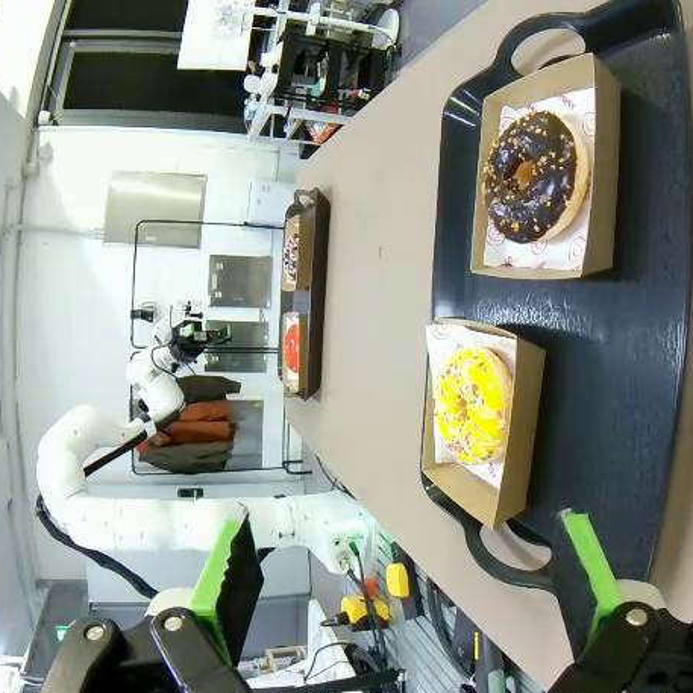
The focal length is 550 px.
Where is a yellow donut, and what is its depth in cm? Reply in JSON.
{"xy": [473, 387], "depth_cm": 42.6}
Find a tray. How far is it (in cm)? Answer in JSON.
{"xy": [611, 329], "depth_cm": 33.1}
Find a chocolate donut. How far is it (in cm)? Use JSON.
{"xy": [537, 167], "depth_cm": 34.2}
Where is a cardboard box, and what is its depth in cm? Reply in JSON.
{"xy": [575, 75], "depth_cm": 31.3}
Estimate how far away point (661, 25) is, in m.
0.263
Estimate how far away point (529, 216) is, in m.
0.355
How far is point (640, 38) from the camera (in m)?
0.283
